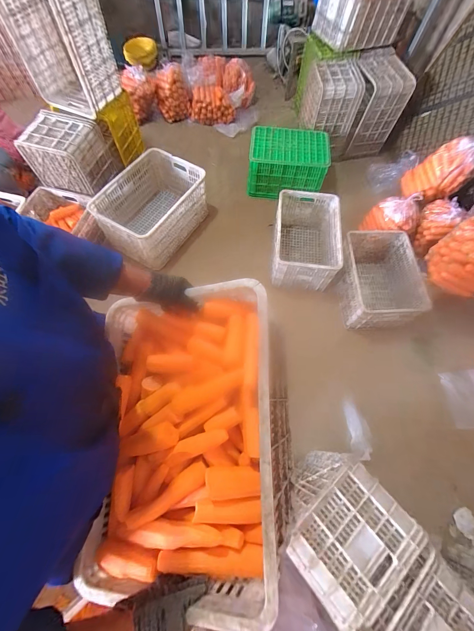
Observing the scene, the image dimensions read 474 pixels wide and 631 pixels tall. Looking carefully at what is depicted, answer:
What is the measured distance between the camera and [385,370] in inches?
60.58

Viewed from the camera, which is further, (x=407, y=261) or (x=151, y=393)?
(x=407, y=261)

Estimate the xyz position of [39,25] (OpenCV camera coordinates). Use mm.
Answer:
(-1002, -1474, 1368)

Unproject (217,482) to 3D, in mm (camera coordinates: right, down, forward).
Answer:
(-33, 285, 458)

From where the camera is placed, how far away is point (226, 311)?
563 millimetres

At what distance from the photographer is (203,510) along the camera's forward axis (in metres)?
0.445

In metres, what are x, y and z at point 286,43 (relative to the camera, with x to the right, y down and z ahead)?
(0.374, -2.050, 2.029)

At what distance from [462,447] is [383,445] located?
0.466 m

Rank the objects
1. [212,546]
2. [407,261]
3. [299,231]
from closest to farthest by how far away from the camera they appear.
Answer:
[212,546] → [407,261] → [299,231]

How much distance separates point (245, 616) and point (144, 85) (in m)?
2.753

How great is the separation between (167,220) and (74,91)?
3.289ft

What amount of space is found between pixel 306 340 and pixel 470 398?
0.913m

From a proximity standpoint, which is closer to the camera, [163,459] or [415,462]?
[163,459]

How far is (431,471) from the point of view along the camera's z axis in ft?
4.328

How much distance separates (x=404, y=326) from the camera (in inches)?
64.76

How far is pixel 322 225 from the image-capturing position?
1.753m

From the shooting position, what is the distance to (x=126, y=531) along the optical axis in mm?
495

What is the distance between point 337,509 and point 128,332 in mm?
785

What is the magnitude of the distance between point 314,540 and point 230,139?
247.9 centimetres

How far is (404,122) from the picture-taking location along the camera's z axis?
2.086 m

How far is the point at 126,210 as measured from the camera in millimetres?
1720

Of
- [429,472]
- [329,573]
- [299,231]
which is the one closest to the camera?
[329,573]

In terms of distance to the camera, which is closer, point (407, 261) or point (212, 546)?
point (212, 546)
